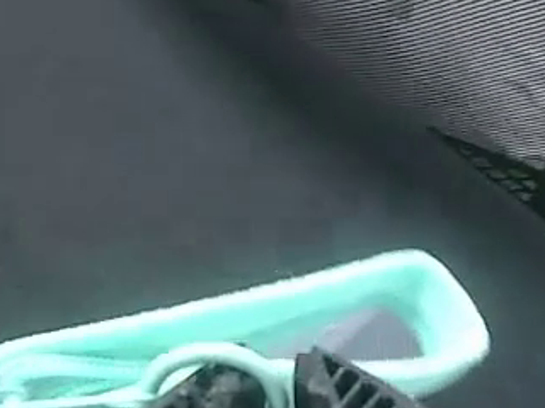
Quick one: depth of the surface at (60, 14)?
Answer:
About 59.4 centimeters
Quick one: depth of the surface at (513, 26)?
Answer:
About 61.7 centimeters
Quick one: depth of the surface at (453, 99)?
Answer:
About 70.4 centimeters
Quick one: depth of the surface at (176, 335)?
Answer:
About 14.6 centimeters
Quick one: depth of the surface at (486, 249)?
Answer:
About 49.7 centimeters
